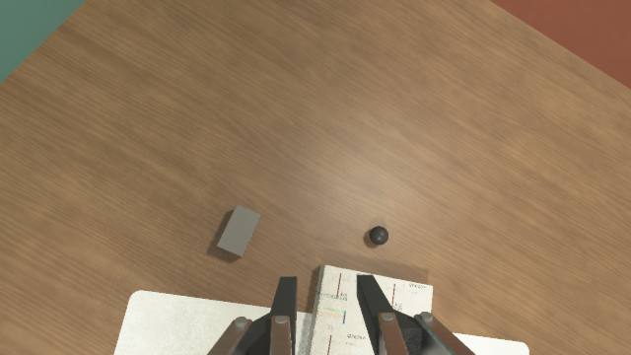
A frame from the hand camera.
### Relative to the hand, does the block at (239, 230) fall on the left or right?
left

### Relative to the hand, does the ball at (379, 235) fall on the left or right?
right

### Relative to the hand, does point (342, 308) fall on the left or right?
right

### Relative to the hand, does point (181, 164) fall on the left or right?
left

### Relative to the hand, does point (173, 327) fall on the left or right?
left

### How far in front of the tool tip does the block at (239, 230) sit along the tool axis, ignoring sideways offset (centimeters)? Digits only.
24.3

